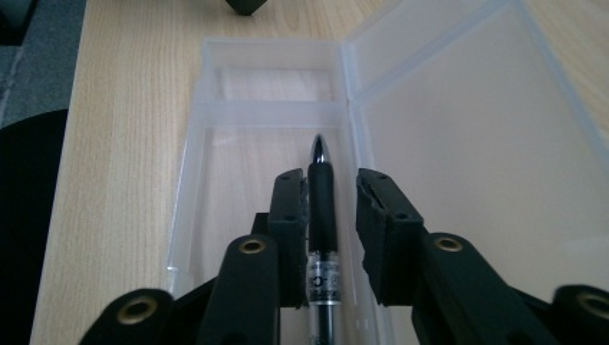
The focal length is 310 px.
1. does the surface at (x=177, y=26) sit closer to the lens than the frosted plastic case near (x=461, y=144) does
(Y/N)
N
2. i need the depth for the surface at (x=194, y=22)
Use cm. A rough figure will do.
Roughly 19 centimeters
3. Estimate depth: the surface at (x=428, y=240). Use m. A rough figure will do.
Roughly 0.07 meters
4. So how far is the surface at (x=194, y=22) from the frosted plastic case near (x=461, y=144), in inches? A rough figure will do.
Roughly 7 inches
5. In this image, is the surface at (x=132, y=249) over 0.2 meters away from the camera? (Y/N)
N
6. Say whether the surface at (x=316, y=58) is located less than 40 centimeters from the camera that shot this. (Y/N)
Y
